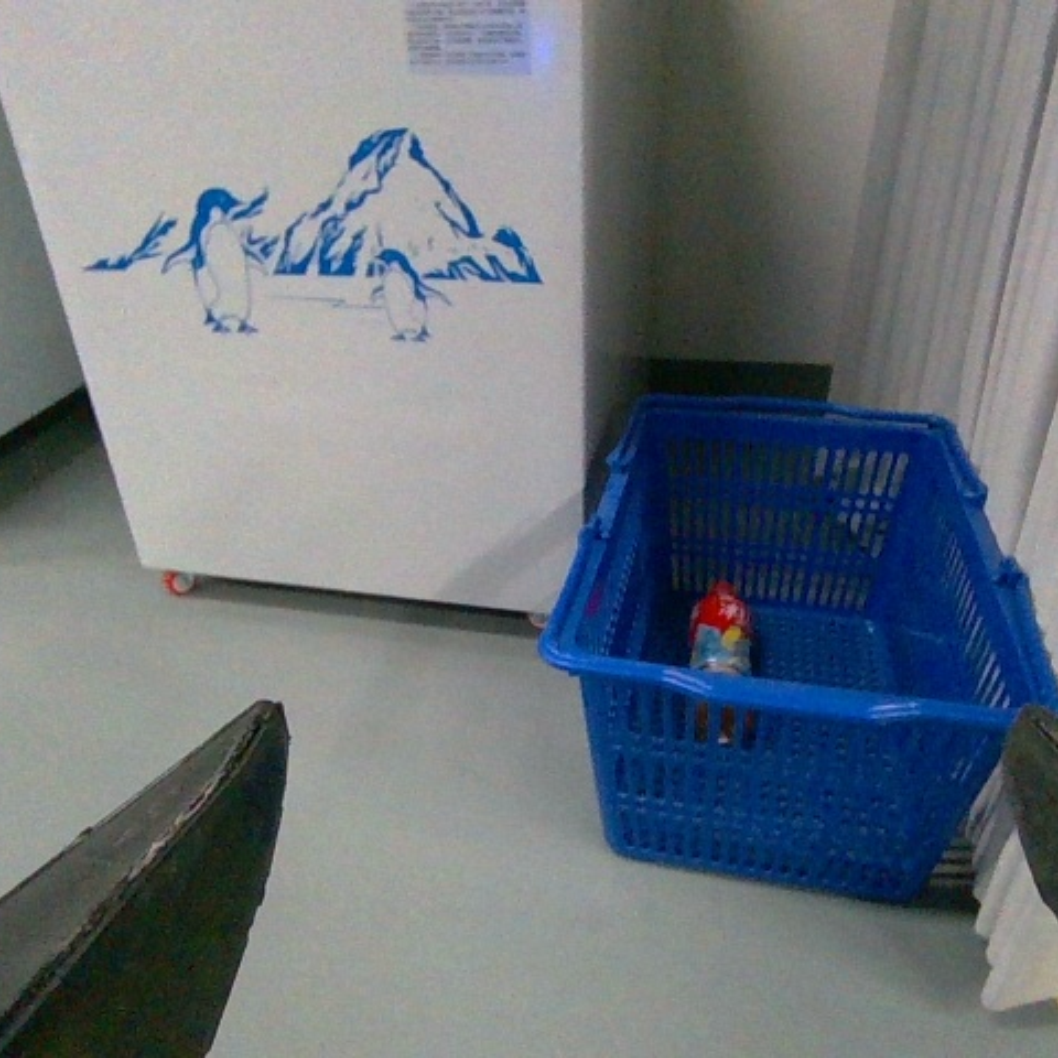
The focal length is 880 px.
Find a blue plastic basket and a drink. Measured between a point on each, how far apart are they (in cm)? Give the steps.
Blue plastic basket: at (787, 759), depth ≈ 62.5 cm
Drink: at (719, 629), depth ≈ 86.9 cm
Offset across the image ≈ 6.8 cm
Depth offset = 86.9 - 62.5 = 24.4 cm
Straight-line distance = √(offset across the image² + depth offset²) = √(6.8² + 24.4²) = 25.3 cm
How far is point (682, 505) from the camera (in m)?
0.945
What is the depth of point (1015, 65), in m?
0.677
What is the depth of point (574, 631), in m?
0.617
